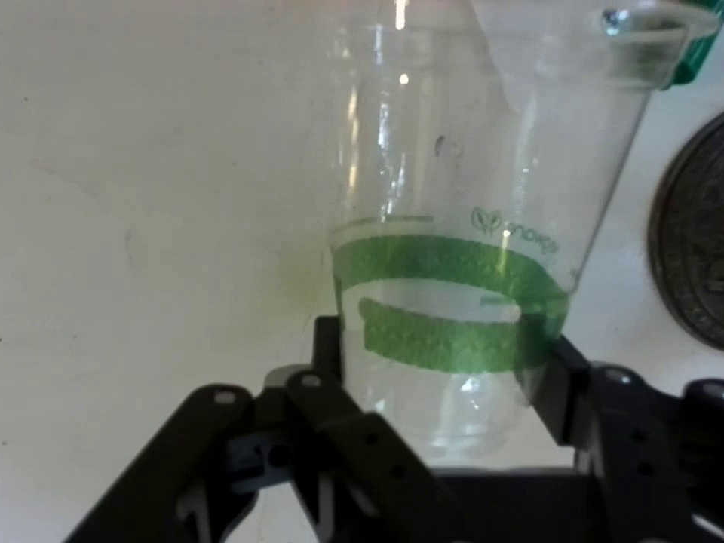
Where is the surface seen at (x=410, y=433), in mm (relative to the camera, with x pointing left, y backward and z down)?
(-15, -179, 52)

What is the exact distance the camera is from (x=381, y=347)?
0.164 m

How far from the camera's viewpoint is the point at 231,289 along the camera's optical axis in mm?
183

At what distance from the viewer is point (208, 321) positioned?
18.3 centimetres

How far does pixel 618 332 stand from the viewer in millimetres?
210

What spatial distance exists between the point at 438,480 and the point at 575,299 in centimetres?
13.5

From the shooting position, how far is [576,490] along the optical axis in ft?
0.308

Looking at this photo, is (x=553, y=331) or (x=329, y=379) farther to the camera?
(x=553, y=331)

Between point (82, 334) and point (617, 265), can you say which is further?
point (617, 265)

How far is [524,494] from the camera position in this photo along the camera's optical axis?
0.093m

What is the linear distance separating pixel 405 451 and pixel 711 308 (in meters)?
0.167

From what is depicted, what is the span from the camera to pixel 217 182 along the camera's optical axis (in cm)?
17.6

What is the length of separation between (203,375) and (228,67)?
0.101m

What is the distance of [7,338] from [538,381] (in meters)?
0.165

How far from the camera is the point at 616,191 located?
0.657 feet

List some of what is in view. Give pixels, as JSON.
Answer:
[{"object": "cup", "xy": [449, 256]}]

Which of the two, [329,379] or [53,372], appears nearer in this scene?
[329,379]

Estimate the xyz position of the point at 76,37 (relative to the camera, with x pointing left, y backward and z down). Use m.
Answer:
(0.085, -0.162, -0.070)
